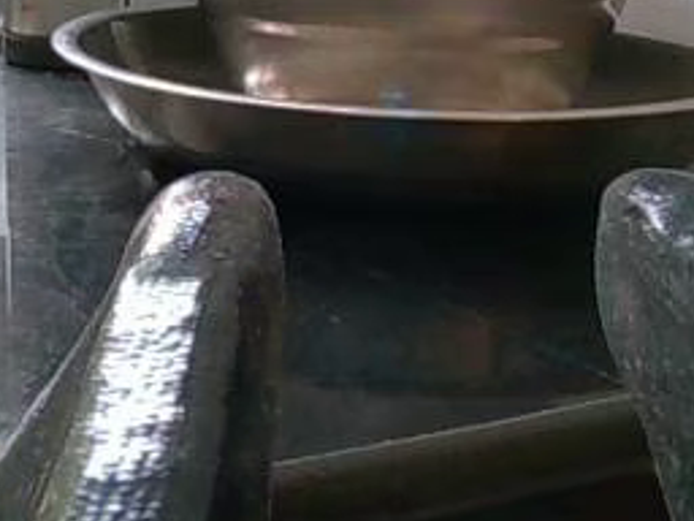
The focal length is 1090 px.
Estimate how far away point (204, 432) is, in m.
0.063
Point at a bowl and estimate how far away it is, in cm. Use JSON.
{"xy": [394, 31], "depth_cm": 29.5}
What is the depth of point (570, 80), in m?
0.316
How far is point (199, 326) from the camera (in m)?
0.071
